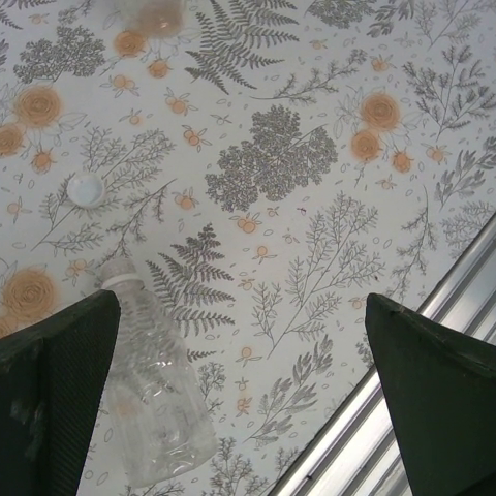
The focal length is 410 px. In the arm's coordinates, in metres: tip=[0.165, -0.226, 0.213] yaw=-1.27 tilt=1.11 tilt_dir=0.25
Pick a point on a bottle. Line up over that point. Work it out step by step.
Bottle: pixel (153, 383)
Where the gripper would land: (219, 327)
Error right in the picture ≈ -0.053 m
Error up in the picture ≈ -0.046 m
Picture right, in the arm's axes = (cos(yaw), sin(yaw)) = (cos(-1.27), sin(-1.27)) = (0.296, -0.955)
Picture up, in the arm's axes = (-sin(yaw), cos(yaw)) = (0.955, 0.296)
Move = error right × picture right + error up × picture up = -0.053 × (0.296, -0.955) + (-0.046) × (0.955, 0.296) = (-0.060, 0.037) m
Goal = tip + move = (0.165, -0.226) + (-0.060, 0.037) = (0.105, -0.189) m
Distance to move = √((-0.060)² + 0.037²) = 0.070 m
Already lined up (within 0.02 m)? 0.070 ≥ 0.02, so no
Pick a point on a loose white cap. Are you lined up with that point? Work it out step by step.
Loose white cap: pixel (86, 189)
Where the gripper would land: (219, 327)
Error right in the picture ≈ -0.119 m
Error up in the picture ≈ 0.116 m
Picture right, in the arm's axes = (cos(yaw), sin(yaw)) = (cos(-1.27), sin(-1.27)) = (0.296, -0.955)
Picture up, in the arm's axes = (-sin(yaw), cos(yaw)) = (0.955, 0.296)
Move = error right × picture right + error up × picture up = -0.119 × (0.296, -0.955) + 0.116 × (0.955, 0.296) = (0.076, 0.148) m
Goal = tip + move = (0.165, -0.226) + (0.076, 0.148) = (0.241, -0.078) m
Distance to move = √(0.076² + 0.148²) = 0.166 m
Lined up (within 0.02 m)? 0.166 ≥ 0.02, so no
